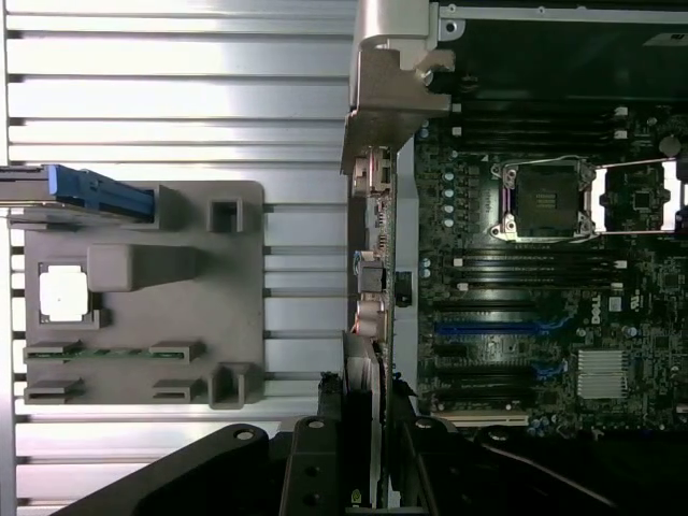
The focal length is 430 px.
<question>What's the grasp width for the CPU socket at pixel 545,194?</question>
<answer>I'd say 0.081 m.</answer>
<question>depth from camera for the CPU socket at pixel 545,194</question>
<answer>Approximately 0.382 m.</answer>
